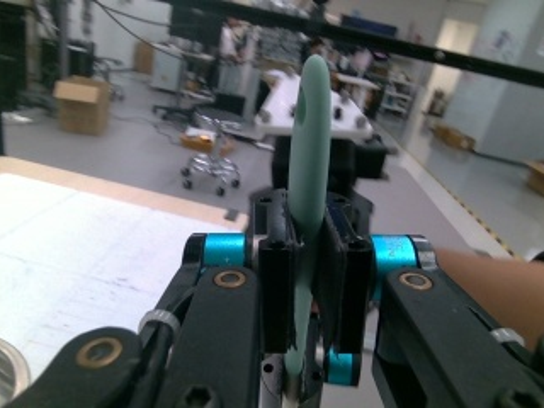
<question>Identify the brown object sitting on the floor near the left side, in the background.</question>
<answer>It is a cardboard box.</answer>
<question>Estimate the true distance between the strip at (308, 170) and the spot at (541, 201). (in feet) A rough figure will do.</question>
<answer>16</answer>
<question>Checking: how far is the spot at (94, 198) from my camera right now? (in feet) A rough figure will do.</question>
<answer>2</answer>
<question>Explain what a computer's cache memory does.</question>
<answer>It stores frequently used data close to the processor so it can be accessed quickly.</answer>
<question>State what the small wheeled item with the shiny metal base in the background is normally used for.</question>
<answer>Sitting on</answer>
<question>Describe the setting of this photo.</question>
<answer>It is an indoor lab or workshop with a grey floor and equipment around the room.</answer>
